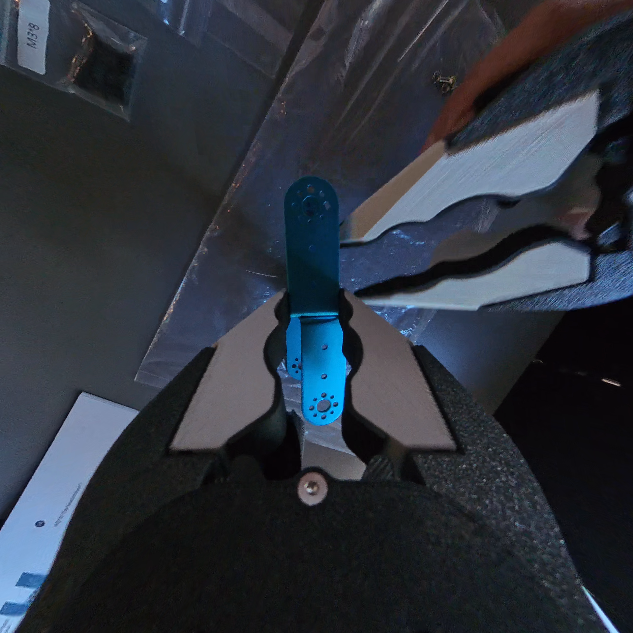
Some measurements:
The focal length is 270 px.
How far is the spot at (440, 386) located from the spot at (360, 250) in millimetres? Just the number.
131
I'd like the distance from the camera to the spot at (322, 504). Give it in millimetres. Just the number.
51
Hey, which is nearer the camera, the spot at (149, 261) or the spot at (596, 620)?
spot at (596, 620)
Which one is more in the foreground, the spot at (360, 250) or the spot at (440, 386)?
spot at (440, 386)
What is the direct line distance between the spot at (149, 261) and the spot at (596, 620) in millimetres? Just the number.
204
